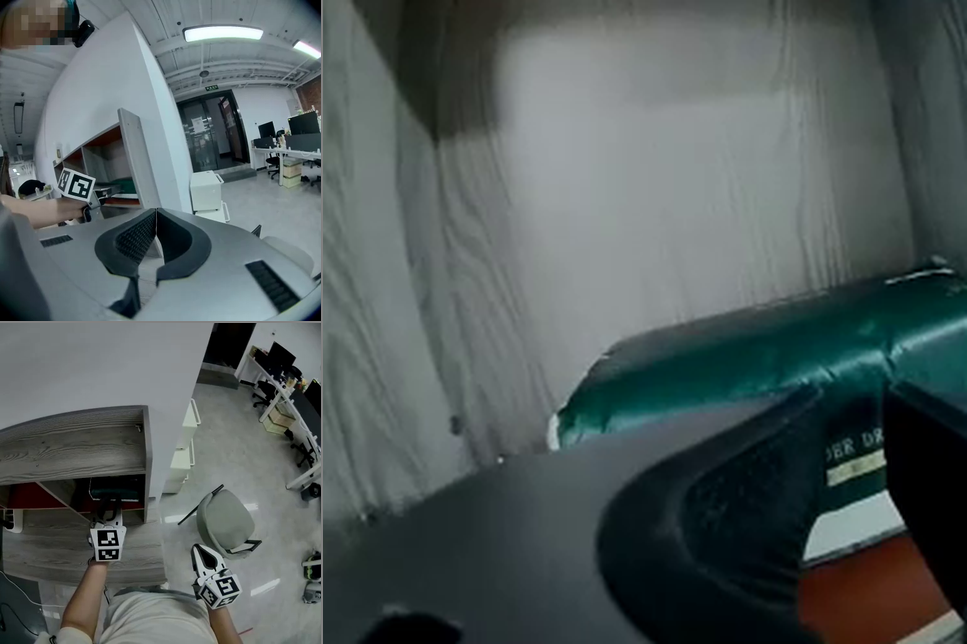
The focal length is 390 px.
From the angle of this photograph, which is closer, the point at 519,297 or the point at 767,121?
the point at 767,121

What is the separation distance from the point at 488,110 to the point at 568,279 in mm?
88

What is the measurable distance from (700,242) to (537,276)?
7.9cm

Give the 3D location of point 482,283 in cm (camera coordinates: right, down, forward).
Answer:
(-7.8, -1.5, 20.4)

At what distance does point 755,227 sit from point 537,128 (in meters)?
0.116

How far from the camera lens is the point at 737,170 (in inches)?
7.16

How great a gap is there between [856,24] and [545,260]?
208 mm

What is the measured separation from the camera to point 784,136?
6.89 inches

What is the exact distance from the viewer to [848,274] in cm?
19.0

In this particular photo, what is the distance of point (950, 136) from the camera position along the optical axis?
0.124m

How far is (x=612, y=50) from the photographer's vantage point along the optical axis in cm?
17.2

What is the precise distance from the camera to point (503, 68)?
0.585ft

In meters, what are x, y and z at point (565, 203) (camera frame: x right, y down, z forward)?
(-0.039, -0.053, 0.192)

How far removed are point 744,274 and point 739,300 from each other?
14mm

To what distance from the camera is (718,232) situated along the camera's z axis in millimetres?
191

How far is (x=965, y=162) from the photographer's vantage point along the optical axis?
0.119 m

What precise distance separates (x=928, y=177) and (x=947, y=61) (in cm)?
6.2

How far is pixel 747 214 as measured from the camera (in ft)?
0.614

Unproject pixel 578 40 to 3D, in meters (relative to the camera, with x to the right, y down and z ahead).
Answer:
(-0.044, -0.130, 0.172)
